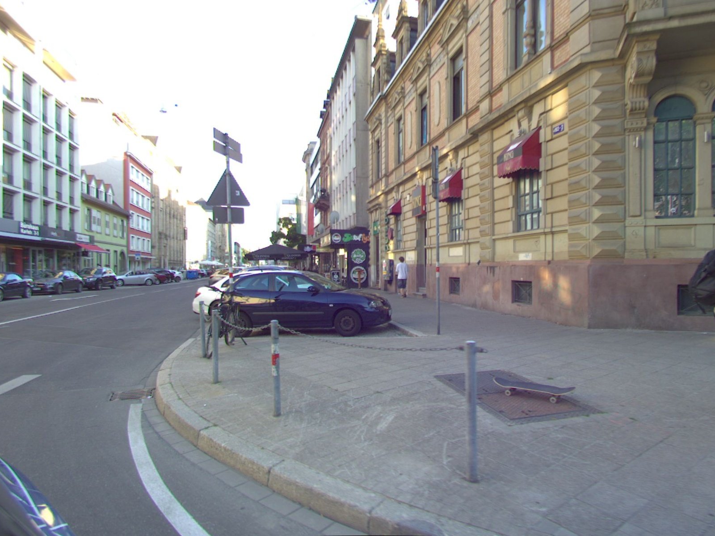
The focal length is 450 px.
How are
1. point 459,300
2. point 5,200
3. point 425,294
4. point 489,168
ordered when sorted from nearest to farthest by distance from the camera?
point 489,168 → point 459,300 → point 425,294 → point 5,200

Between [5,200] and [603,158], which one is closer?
[603,158]

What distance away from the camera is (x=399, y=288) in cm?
1833

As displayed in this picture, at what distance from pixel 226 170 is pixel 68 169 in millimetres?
40403

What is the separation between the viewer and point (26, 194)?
1333 inches

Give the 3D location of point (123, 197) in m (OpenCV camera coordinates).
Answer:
(-29.39, -8.62, 57.37)

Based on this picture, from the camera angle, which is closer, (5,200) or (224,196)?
(224,196)

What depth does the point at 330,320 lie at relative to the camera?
9.44 meters

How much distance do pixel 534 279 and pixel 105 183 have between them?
196 ft

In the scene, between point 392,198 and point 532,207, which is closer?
point 532,207

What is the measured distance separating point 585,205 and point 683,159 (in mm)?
1833

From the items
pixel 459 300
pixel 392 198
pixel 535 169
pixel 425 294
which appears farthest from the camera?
pixel 392 198

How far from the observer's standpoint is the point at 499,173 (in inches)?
459

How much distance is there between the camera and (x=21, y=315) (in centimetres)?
1619

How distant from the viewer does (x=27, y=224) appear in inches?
1371

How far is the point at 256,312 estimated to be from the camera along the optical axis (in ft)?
32.0

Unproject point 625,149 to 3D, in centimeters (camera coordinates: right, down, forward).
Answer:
(508, -217, 821)

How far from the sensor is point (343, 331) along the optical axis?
9.33m

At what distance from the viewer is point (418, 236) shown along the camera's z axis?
1871 centimetres

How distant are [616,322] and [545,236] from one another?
2492 millimetres

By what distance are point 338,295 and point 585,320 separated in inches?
195

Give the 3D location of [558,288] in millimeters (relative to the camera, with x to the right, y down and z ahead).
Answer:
(4279, 434, 9287)

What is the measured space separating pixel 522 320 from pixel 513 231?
2532 mm
